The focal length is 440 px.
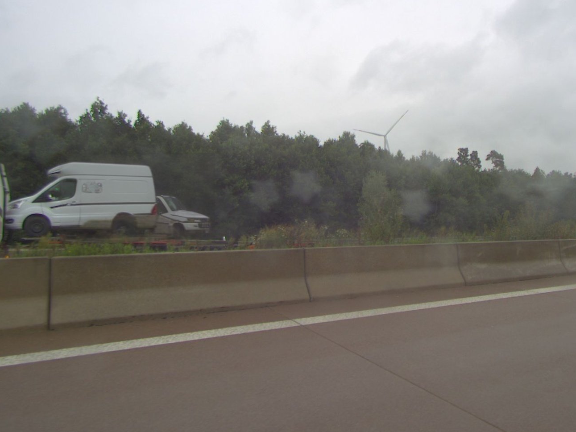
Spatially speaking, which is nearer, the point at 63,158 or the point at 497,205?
the point at 497,205

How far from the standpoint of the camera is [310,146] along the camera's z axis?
6511 centimetres

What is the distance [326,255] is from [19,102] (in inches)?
2242

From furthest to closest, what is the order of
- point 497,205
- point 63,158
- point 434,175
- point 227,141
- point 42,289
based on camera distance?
point 434,175 > point 227,141 > point 63,158 > point 497,205 > point 42,289

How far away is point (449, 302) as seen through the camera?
22.2ft

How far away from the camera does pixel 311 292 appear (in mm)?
7037

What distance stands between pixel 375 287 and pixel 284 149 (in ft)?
177

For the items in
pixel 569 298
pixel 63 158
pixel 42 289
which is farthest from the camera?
pixel 63 158

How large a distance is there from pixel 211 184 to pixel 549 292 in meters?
13.5

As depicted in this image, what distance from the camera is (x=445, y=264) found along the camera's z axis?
27.9ft

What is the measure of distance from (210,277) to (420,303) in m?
3.17

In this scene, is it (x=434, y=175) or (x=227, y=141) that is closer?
(x=227, y=141)

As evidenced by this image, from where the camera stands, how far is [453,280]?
8327mm

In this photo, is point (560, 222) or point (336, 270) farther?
point (560, 222)

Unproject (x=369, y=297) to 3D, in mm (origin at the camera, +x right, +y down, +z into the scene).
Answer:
(1370, 1300, 7281)

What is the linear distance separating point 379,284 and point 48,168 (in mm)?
13073

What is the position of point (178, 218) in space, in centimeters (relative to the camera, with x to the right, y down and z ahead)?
(-427, 9, 1777)

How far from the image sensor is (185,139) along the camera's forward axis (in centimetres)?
5424

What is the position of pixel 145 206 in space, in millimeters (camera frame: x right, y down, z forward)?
(-5397, -348, 17207)

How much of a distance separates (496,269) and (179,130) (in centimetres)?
4901

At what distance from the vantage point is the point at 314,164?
204ft

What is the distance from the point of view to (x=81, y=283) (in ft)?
18.7

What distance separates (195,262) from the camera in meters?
6.39
